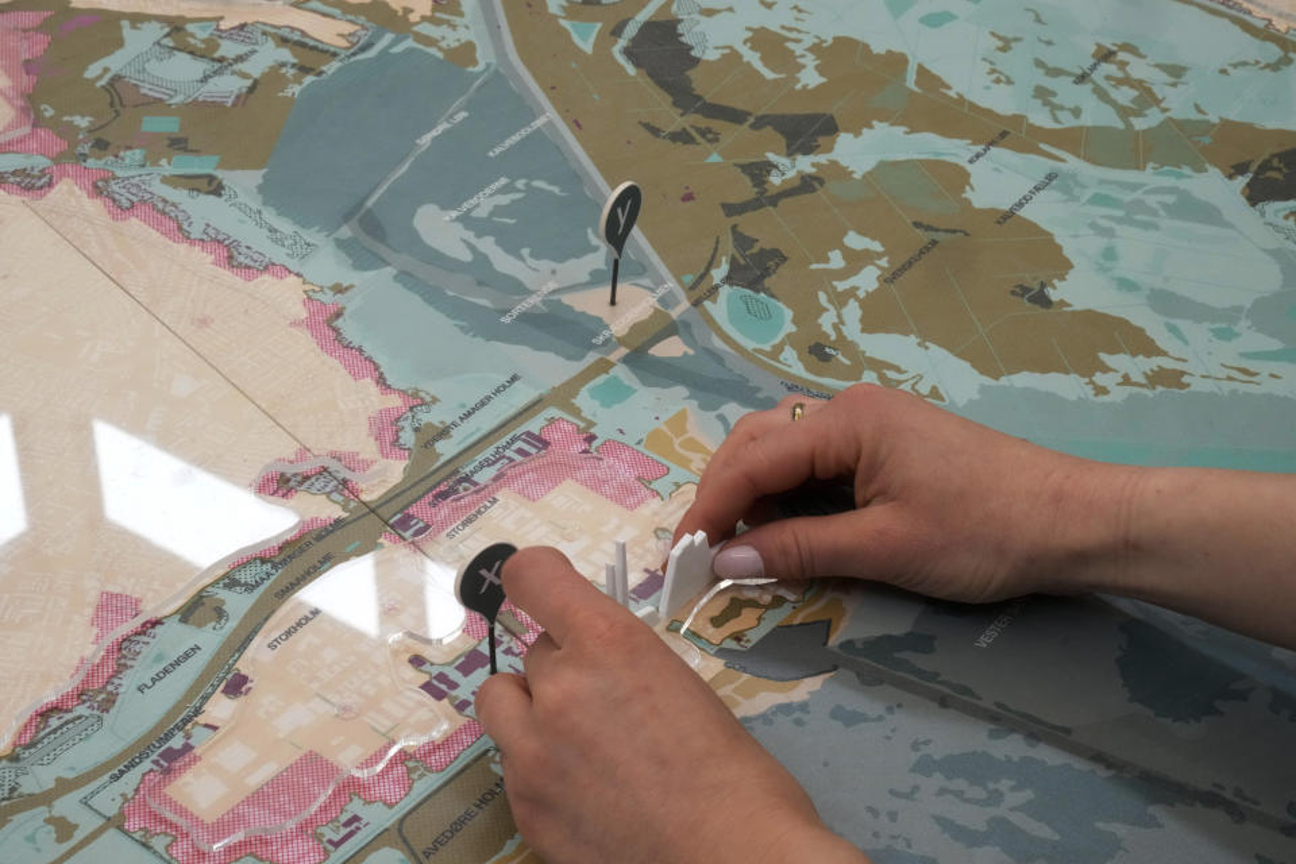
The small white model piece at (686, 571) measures 1.7 cm across.
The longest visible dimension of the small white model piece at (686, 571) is 3.4 cm.
